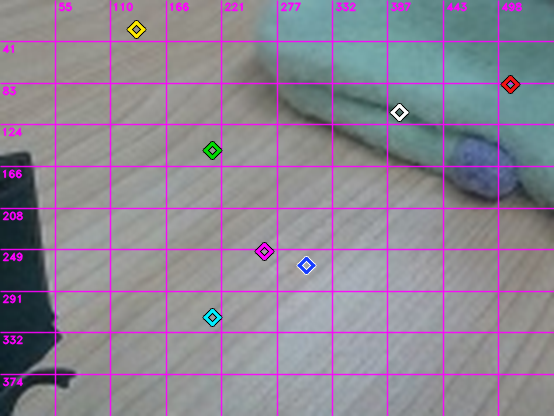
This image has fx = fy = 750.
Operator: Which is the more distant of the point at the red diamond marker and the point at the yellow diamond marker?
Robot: The point at the yellow diamond marker.
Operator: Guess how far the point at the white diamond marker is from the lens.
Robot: 17.9 cm.
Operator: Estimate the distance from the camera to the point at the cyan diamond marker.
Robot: 15.5 cm.
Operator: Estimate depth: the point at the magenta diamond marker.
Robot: 16.6 cm.
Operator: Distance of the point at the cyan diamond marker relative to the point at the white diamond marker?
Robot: 6.7 cm.
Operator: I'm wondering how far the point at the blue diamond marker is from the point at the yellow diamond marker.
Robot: 10.8 cm.
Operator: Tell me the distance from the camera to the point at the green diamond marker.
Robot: 19.0 cm.
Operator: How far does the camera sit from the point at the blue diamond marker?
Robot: 16.3 cm.
